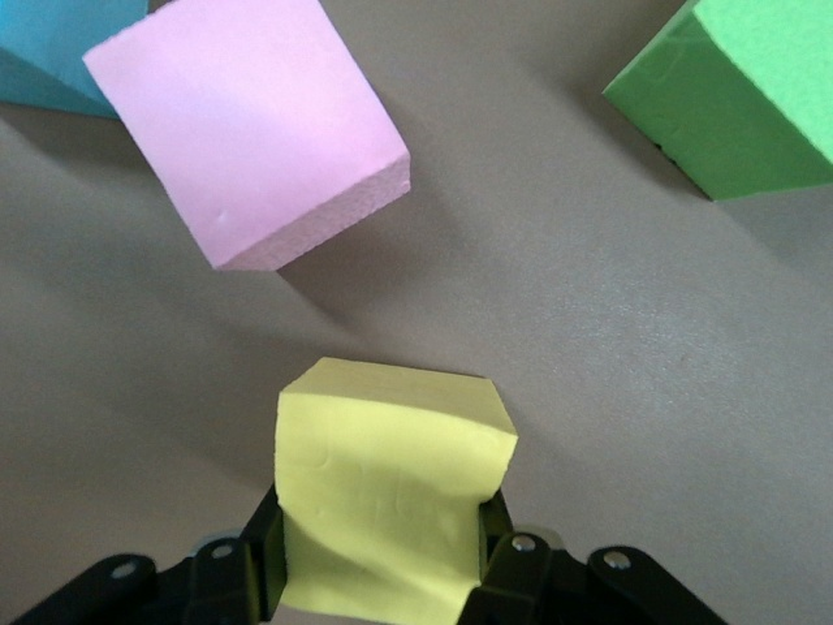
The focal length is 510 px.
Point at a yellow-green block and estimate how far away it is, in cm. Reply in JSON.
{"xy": [392, 455], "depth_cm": 13.1}
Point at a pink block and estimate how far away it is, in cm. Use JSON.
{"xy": [267, 137], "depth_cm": 12.7}
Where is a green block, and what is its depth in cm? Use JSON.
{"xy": [730, 90], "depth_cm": 13.6}
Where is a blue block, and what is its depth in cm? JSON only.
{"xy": [47, 35], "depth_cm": 14.0}
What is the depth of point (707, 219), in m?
0.189
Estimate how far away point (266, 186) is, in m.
0.128
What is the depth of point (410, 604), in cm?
13.3
